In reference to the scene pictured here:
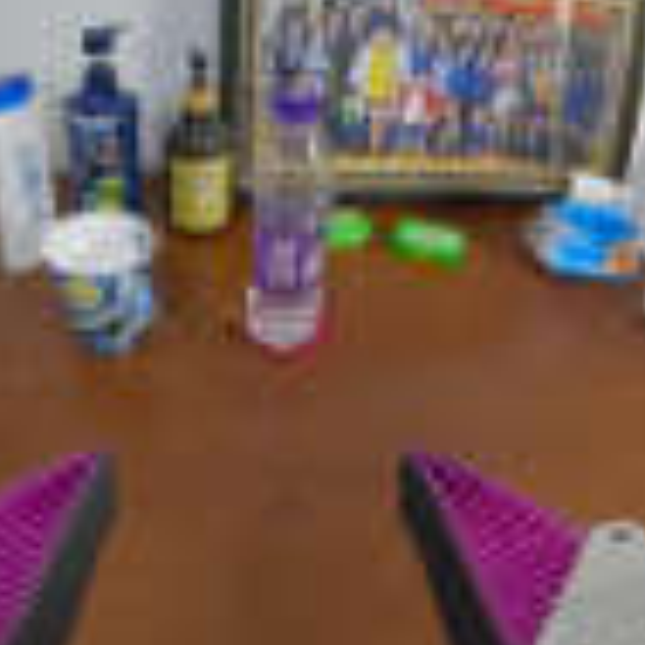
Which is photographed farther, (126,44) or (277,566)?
(126,44)

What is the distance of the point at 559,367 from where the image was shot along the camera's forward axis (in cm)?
57.4

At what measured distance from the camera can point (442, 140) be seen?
2.400 feet

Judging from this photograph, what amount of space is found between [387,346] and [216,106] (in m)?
0.299

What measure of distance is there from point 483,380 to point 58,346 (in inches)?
15.49

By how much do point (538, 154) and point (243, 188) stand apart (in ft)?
1.349

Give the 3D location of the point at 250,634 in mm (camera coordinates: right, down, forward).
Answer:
(-41, 207, 352)

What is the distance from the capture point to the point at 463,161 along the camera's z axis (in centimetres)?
75.4

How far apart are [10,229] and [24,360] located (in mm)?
148

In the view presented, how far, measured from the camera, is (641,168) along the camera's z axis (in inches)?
27.79

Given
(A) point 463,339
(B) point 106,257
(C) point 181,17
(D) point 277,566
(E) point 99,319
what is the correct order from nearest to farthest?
(D) point 277,566
(E) point 99,319
(B) point 106,257
(A) point 463,339
(C) point 181,17

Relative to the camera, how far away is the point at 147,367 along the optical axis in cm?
51.2

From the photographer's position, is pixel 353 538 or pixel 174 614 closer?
pixel 174 614

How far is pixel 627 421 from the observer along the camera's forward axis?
52.4cm

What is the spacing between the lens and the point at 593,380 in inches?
22.19

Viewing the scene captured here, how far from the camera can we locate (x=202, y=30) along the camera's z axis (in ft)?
2.141

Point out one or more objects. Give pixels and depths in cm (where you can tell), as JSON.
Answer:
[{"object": "cup", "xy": [106, 284], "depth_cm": 44.3}, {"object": "upright water bottle", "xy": [291, 209]}]

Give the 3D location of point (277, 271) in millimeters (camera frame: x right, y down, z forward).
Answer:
(-36, -41, 487)
